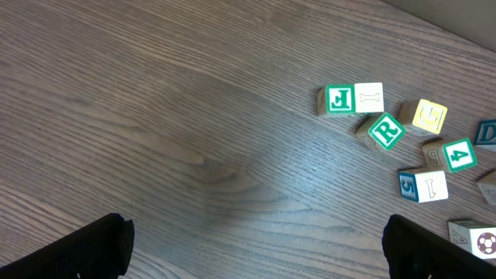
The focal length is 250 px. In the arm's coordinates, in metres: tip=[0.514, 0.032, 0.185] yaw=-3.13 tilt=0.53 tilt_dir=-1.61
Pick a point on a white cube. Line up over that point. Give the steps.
White cube: at (422, 181)
Where the gripper would land: (242, 181)
Error right in the picture ≈ 0.181 m
Error up in the picture ≈ 0.004 m
Picture right, in the arm's axes = (cos(yaw), sin(yaw)) = (cos(-3.13), sin(-3.13)) = (-1.000, -0.012)
Picture up, in the arm's axes = (-sin(yaw), cos(yaw)) = (0.012, -1.000)
Move = error right × picture right + error up × picture up = 0.181 × (-1.000, -0.012) + 0.004 × (0.012, -1.000) = (-0.181, -0.006) m
New position = tip + move = (0.514, 0.032) + (-0.181, -0.006) = (0.333, 0.026) m
Distance to move = √((-0.181)² + (-0.006)²) = 0.181 m
Lined up before the move (within 0.02 m)? 0.181 ≥ 0.02, so no
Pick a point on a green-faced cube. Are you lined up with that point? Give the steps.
Green-faced cube: at (381, 132)
Where the gripper would land: (242, 181)
Error right in the picture ≈ 0.140 m
Error up in the picture ≈ 0.054 m
Picture right, in the arm's axes = (cos(yaw), sin(yaw)) = (cos(-3.13), sin(-3.13)) = (-1.000, -0.012)
Picture up, in the arm's axes = (-sin(yaw), cos(yaw)) = (0.012, -1.000)
Move = error right × picture right + error up × picture up = 0.140 × (-1.000, -0.012) + 0.054 × (0.012, -1.000) = (-0.139, -0.056) m
New position = tip + move = (0.514, 0.032) + (-0.139, -0.056) = (0.375, -0.024) m
Distance to move = √((-0.139)² + (-0.056)²) = 0.150 m
Lined up (within 0.02 m)? 0.150 ≥ 0.02, so no
